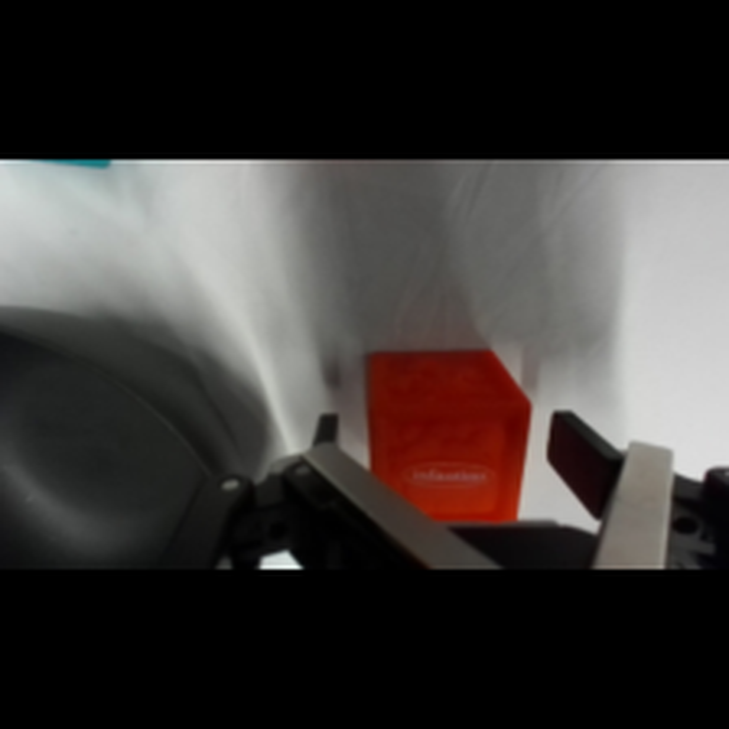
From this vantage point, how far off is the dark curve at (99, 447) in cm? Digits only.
19.7

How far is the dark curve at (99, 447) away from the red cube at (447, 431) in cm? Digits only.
17.3

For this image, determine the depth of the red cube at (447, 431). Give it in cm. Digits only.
13.9

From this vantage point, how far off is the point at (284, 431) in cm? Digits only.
19.3

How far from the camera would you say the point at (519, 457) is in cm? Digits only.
14.4

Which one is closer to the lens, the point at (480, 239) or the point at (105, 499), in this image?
point at (480, 239)

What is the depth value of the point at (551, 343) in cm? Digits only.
17.5

